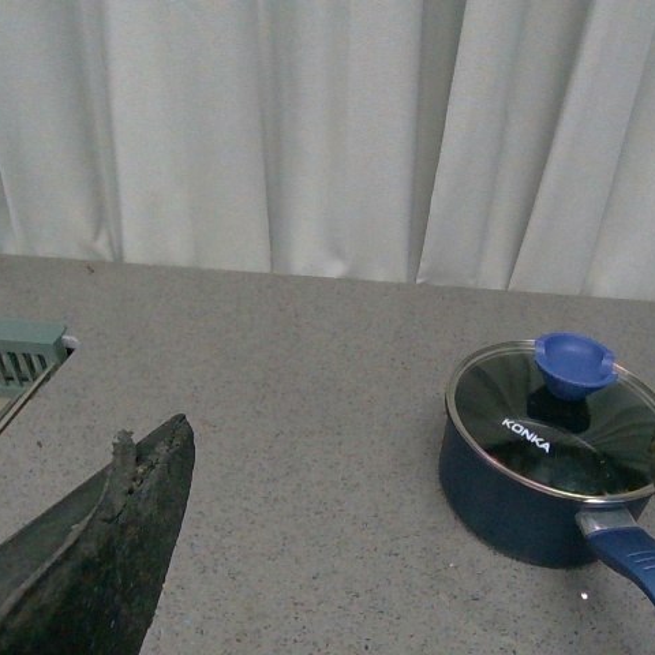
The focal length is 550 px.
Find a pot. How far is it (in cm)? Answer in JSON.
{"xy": [545, 474], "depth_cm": 35.2}
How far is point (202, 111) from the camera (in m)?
0.622
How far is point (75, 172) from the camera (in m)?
0.674
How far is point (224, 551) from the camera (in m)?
0.383
